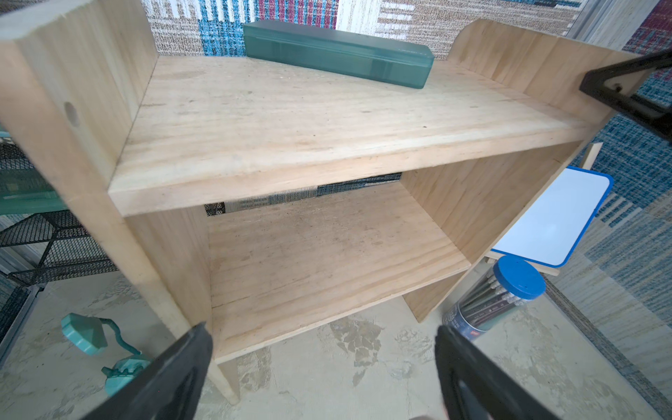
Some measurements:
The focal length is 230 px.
To be in line with the dark green pencil case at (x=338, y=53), the fingertips should slide 0.013 meters to the right.
Along the gripper's pointing direction, the dark green pencil case lies ahead of the fingertips by 0.192 meters.
For the arm to point straight at the dark green pencil case, its up/down shift in the gripper's own frame is 0.107 meters up.
